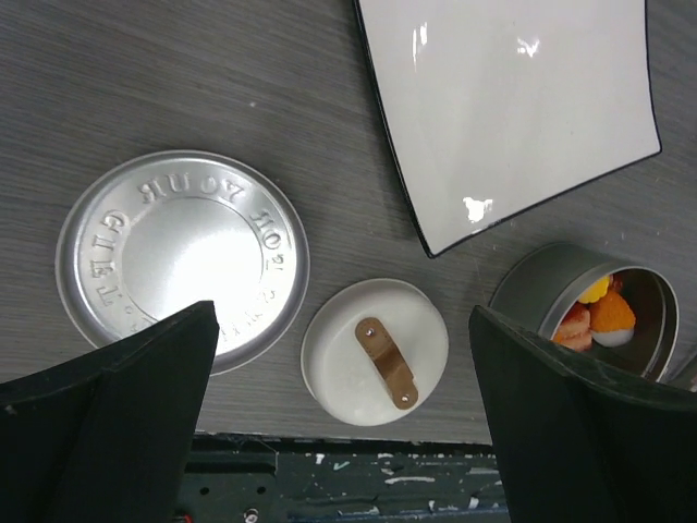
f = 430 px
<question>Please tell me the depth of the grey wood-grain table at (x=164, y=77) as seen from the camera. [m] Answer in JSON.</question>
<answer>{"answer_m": 0.226}</answer>
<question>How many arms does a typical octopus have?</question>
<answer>A typical octopus has eight arms.</answer>
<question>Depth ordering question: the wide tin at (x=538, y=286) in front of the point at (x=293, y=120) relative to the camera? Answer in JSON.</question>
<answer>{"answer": false}</answer>
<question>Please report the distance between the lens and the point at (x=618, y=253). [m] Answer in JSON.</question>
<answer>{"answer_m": 0.379}</answer>
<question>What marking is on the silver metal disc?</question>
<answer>Raised embossed lettering</answer>
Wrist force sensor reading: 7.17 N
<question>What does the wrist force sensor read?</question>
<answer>The wrist force sensor reads 7.17 N.</answer>
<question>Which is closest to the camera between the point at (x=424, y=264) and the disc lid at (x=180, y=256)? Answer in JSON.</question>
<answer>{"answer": "disc lid at (x=180, y=256)"}</answer>
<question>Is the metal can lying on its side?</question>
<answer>Yes, the metal can is lying on its side.</answer>
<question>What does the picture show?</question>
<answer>A robot gripper is above a grey wood-grain surface holding a silver metal dish, a white plate with a dark rim, a round white lid with a brown strap, and a metal tin with colourful items inside.</answer>
